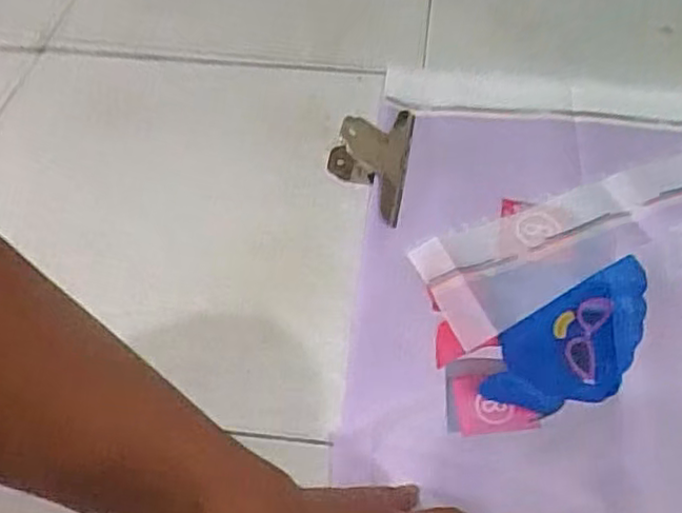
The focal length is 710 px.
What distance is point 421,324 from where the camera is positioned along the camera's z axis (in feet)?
1.667

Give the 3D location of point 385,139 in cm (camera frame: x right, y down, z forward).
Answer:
(3.9, -10.3, 62.3)

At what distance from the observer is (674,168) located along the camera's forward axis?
60.1cm

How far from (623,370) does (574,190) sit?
17.7 centimetres

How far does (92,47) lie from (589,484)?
638 millimetres

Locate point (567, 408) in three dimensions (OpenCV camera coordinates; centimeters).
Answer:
(14.6, 9.7, 45.2)

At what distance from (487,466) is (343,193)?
275 mm

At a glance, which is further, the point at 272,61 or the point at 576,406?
the point at 272,61

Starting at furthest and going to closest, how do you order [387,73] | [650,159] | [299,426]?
[387,73]
[650,159]
[299,426]

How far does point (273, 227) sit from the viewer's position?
25.07 inches

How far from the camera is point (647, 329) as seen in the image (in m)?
0.479

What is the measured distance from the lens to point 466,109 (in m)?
0.666

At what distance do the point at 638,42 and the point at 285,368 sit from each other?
51.6 cm

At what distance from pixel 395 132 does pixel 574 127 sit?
0.161 metres

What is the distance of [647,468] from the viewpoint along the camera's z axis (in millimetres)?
431

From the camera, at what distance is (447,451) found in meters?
0.444

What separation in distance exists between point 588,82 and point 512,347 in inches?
13.02

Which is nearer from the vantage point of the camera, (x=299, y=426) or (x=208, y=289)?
(x=299, y=426)

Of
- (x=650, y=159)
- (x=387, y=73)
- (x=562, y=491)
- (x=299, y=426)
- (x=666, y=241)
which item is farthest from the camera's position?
(x=387, y=73)

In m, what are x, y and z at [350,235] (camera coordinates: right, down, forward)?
(0.008, -0.017, 0.584)

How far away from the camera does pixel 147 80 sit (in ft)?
2.422

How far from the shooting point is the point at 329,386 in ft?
1.588

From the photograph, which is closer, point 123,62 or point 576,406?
point 576,406
